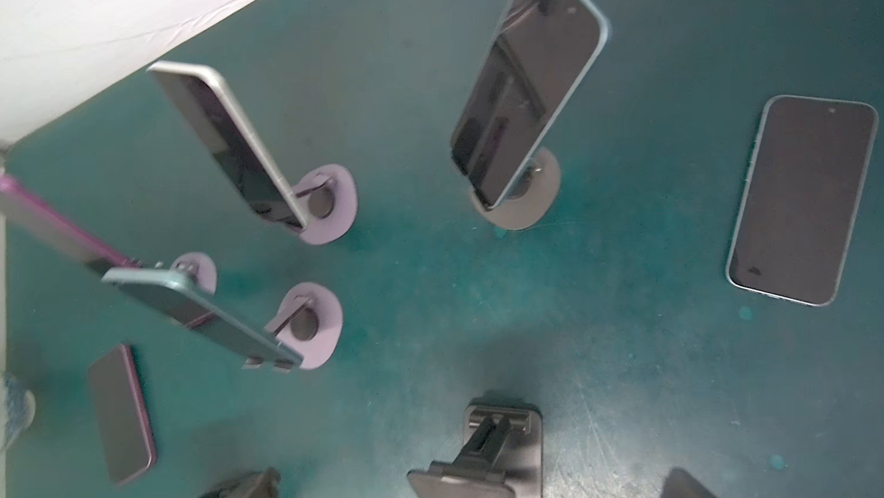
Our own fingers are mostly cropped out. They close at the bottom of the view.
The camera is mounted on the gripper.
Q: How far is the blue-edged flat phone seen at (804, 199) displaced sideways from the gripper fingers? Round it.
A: 26 cm right
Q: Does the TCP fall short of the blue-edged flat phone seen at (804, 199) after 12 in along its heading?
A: no
